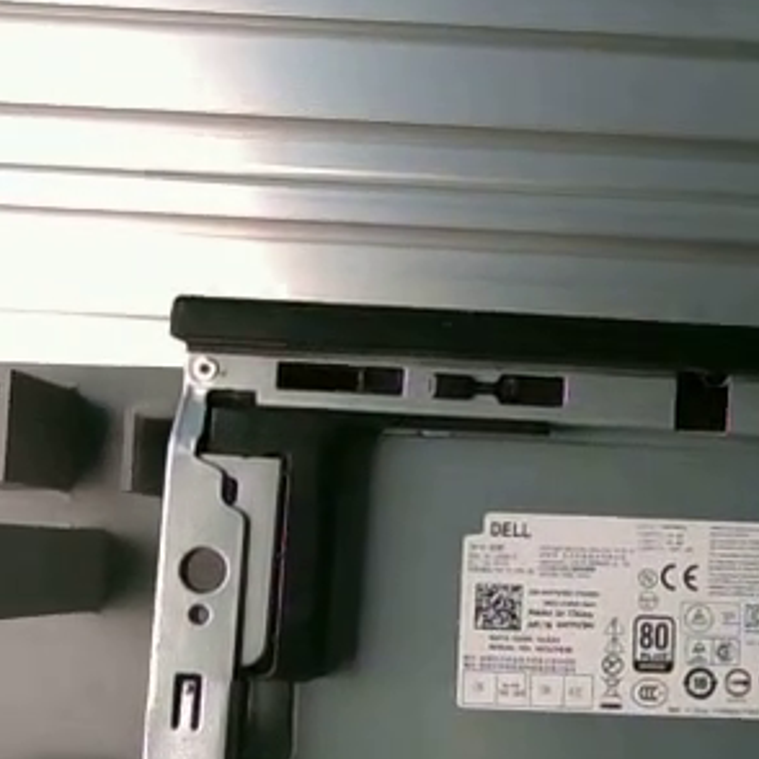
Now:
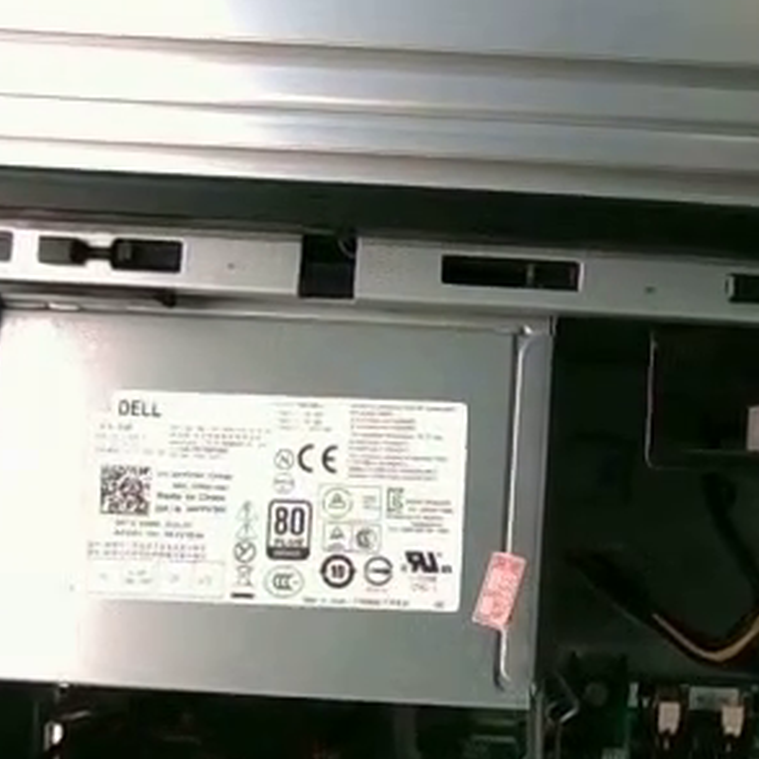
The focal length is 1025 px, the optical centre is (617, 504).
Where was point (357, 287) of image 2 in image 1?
[729, 422]
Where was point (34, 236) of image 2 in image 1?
[425, 372]
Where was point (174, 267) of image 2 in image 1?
[556, 402]
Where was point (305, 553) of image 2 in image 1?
[670, 666]
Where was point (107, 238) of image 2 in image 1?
[493, 374]
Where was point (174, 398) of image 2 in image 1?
[543, 520]
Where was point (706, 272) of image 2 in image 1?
out of view
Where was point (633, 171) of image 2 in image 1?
out of view
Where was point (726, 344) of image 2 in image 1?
out of view
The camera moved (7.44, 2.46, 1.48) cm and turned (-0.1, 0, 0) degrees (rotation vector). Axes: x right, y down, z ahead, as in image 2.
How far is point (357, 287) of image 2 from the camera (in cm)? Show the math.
Same point in image 1: (729, 422)
Lens distortion: small
Without the rotation = (729, 422) rotated by (0.1, 0, 0) degrees = (729, 420)
Parallax in x = 729 - 357 = 372 px
Pixels from centre = 729 - 617 = 112 px
Depth = (focal length * move right - pixels from centre * move ahead) / parallax = (1025 * 7.44 - 112 * 1.48) / 372 = (7626 - 165.76) / 372 = 7460.24 / 372 = 20.1 cm
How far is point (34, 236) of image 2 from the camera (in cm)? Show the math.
Same point in image 1: (425, 372)
Lens distortion: small
Without the rotation = (425, 372) rotated by (0.1, 0, 0) degrees = (425, 370)
Parallax in x = 425 - 34 = 391 px
Pixels from centre = 425 - 617 = -192 px
Depth = (focal length * move right - pixels from centre * move ahead) / parallax = (1025 * 7.44 - (-192) * 1.48) / 391 = (7626 - (-284.16)) / 391 = 7910.16 / 391 = 20.2 cm
